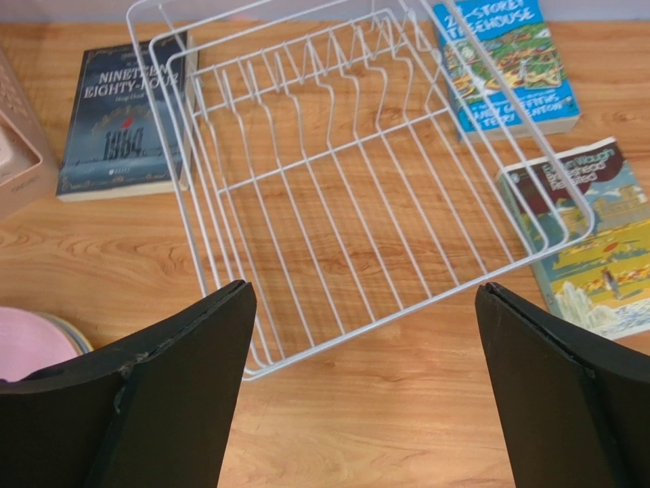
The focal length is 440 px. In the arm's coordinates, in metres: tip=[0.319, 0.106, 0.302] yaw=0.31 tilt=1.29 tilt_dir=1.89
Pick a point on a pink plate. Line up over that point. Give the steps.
Pink plate: pixel (0, 343)
Going straight down, the gripper lands at: (373, 381)
Gap right in the picture ~ -0.354 m
Gap up in the picture ~ 0.030 m
Picture right, in the arm's axes = (cos(yaw), sin(yaw)) = (cos(0.31), sin(0.31)) = (0.952, 0.305)
Picture up, in the arm's axes = (-sin(yaw), cos(yaw)) = (-0.305, 0.952)
Move = gap right * picture right + gap up * picture up = -0.354 * (0.952, 0.305) + 0.030 * (-0.305, 0.952) = (-0.346, -0.079) m
Target = tip + move = (0.319, 0.106) + (-0.346, -0.079) = (-0.027, 0.027) m
Length of the move = sqrt((-0.346)**2 + (-0.079)**2) = 0.355 m
Lined up to begin with (within 0.02 m)? 0.355 >= 0.02, so no
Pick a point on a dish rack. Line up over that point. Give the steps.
Dish rack: pixel (340, 204)
Going straight down, the gripper lands at: (373, 381)
Gap right in the picture ~ -0.035 m
Gap up in the picture ~ 0.186 m
Picture right, in the arm's axes = (cos(yaw), sin(yaw)) = (cos(0.31), sin(0.31)) = (0.952, 0.305)
Picture up, in the arm's axes = (-sin(yaw), cos(yaw)) = (-0.305, 0.952)
Move = gap right * picture right + gap up * picture up = -0.035 * (0.952, 0.305) + 0.186 * (-0.305, 0.952) = (-0.090, 0.166) m
Target = tip + move = (0.319, 0.106) + (-0.090, 0.166) = (0.229, 0.272) m
Length of the move = sqrt((-0.090)**2 + 0.166**2) = 0.189 m
Lined up to begin with (within 0.02 m)? 0.189 >= 0.02, so no
